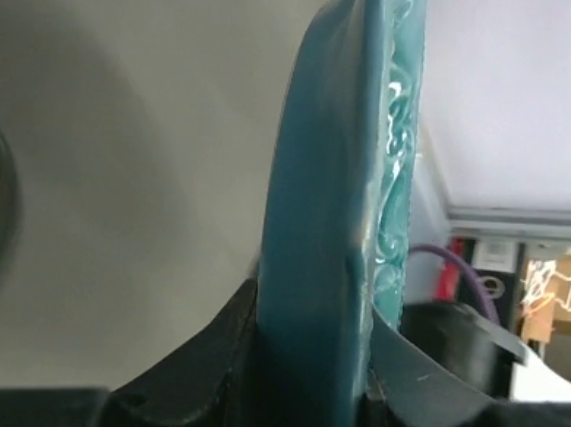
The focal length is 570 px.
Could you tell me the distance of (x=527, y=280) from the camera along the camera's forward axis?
28.07 inches

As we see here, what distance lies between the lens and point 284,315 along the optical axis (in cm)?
10.4

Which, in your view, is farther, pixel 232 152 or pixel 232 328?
pixel 232 152

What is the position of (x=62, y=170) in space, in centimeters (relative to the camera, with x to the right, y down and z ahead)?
(-9.5, -1.8, 24.6)

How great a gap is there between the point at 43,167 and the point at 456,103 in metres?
0.457

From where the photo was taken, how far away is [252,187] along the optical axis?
370mm

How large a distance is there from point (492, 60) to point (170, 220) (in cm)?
36.8

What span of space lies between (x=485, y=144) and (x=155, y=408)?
0.612m

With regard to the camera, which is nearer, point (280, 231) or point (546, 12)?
point (280, 231)

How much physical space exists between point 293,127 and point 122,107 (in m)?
0.185

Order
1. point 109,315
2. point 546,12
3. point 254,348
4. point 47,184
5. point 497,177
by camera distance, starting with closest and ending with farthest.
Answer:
point 254,348
point 47,184
point 109,315
point 546,12
point 497,177

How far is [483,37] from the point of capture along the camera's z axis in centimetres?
50.9

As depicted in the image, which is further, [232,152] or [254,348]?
[232,152]

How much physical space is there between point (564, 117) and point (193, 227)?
1.359 feet

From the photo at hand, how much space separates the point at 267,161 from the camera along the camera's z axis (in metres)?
0.382

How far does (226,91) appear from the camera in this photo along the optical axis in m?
0.340

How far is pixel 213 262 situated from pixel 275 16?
0.556 feet

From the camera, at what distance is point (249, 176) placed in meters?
0.366

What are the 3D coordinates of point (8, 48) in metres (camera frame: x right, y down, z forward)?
(-0.107, -0.064, 0.223)

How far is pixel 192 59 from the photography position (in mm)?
314

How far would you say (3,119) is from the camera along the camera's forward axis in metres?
0.222

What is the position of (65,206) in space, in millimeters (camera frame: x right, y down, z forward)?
(-95, -3, 248)

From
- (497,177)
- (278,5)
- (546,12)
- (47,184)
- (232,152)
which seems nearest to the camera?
(47,184)
